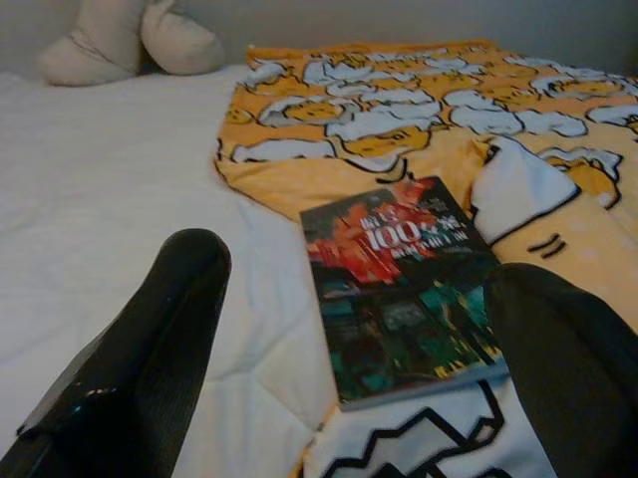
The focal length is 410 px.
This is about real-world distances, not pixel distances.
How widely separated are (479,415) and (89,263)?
0.349 meters

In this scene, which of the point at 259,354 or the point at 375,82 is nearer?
the point at 259,354

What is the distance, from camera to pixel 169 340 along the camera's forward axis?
66 mm

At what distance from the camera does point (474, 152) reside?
38.9cm

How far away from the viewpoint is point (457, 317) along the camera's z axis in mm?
273

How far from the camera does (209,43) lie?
3.503ft

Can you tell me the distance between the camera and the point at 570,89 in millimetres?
758

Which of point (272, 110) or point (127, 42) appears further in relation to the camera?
point (127, 42)

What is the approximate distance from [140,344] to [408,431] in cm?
21.6

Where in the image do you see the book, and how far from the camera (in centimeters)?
(404, 284), 30.3 centimeters

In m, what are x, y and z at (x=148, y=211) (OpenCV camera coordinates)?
(-0.196, -0.030, 0.455)

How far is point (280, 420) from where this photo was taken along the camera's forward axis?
0.255 m

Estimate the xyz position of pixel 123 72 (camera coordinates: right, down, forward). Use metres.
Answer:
(-0.529, -0.444, 1.073)

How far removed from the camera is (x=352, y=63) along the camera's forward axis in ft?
3.381

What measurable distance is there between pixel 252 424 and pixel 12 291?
25.0 cm

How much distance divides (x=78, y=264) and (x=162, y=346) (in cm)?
37.1

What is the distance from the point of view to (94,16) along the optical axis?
1.010 m

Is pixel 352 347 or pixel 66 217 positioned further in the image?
pixel 66 217
